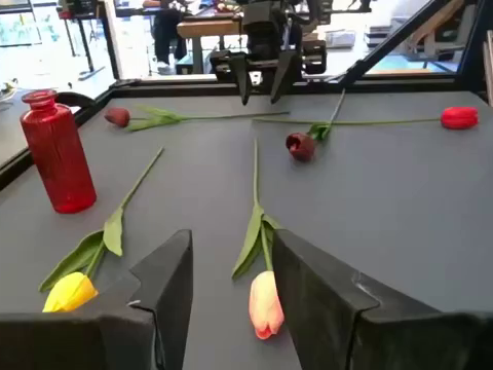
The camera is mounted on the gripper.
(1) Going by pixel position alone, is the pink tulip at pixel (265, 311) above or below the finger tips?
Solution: In the photo, the pink tulip at pixel (265, 311) is below the finger tips.
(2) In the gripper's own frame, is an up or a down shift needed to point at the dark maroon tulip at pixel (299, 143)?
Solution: For pointing at the dark maroon tulip at pixel (299, 143), the required vertical shift in the end effector's frame is down.
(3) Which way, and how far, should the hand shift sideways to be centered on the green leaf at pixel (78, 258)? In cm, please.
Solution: For the green leaf at pixel (78, 258): 12.5 centimetres to the left.
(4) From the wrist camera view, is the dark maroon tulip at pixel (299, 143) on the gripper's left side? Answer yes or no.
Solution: No
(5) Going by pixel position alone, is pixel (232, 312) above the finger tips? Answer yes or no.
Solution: No.
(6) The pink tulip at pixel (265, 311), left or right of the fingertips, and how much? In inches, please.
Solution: Should be 1.3 inches to the right.
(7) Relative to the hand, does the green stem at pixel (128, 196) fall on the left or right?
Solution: Confirmed: left.
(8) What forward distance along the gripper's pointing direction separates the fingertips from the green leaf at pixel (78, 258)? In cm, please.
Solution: Close to 16.9 centimetres.
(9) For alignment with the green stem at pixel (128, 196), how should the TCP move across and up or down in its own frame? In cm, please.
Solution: The alignment correction needed for the green stem at pixel (128, 196) in the gripper's frame is 10.0 centimetres to the left and 9.3 centimetres down.
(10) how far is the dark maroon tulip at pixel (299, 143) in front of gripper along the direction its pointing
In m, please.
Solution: About 0.331 metres, forward only.
